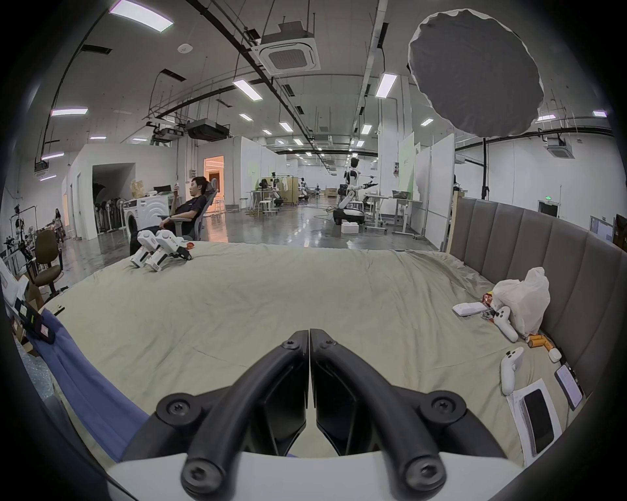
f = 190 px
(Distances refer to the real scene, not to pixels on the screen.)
Input: Please give distance of the point at x=344, y=227 from the point at x=406, y=111. Round it.
Output: 4.9 meters
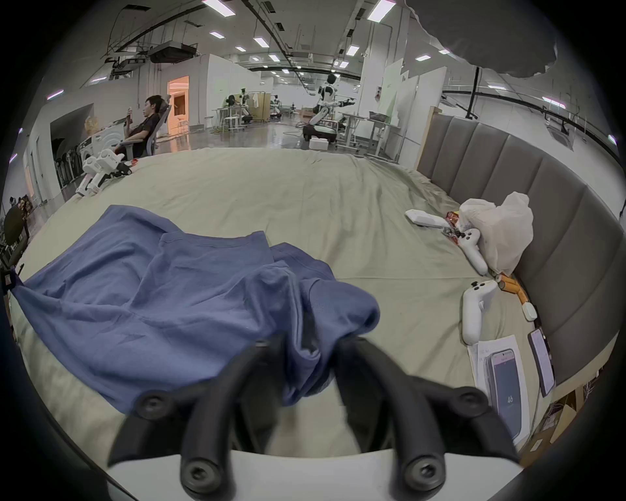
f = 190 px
Input: Please give distance of the point at x=177, y=245 from the point at x=276, y=209. Round it.
Output: 0.2 meters
